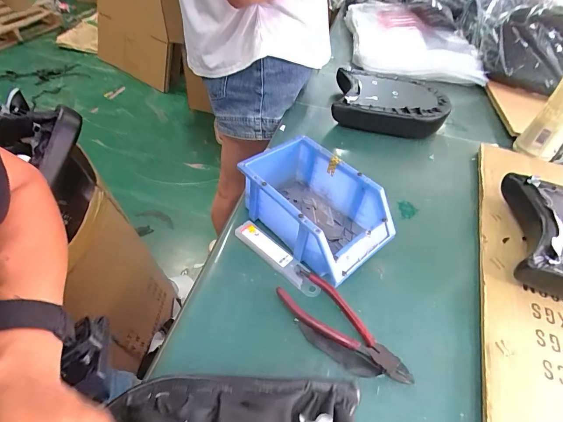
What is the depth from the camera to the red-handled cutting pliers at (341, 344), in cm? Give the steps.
Opposite edges: (300, 269), (408, 384)
Physical size across the line of sight ~ 16.6 cm
Size in the image = sqrt((408 - 300)**2 + (384 - 269)**2) = 158 px
Focal length ~ 330 px
Depth = focal length * physical size / size in the image = 330 * 16.6 / 158 = 34.7 cm
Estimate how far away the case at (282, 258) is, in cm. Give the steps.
Opposite edges: (239, 226), (319, 293)
Physical size across the line of sight ~ 12.7 cm
Size in the image = sqrt((319 - 239)**2 + (293 - 226)**2) = 104 px
Depth = focal length * physical size / size in the image = 330 * 12.7 / 104 = 40.3 cm
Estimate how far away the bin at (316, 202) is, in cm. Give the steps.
Opposite edges: (250, 157), (364, 263)
Physical size across the line of sight ~ 20.1 cm
Size in the image = sqrt((364 - 250)**2 + (263 - 157)**2) = 156 px
Depth = focal length * physical size / size in the image = 330 * 20.1 / 156 = 42.5 cm
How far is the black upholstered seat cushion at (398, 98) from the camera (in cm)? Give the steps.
Opposite edges: (337, 84), (451, 107)
Physical size across the line of sight ~ 22.9 cm
Size in the image = sqrt((451 - 337)**2 + (107 - 84)**2) = 116 px
Depth = focal length * physical size / size in the image = 330 * 22.9 / 116 = 65.1 cm
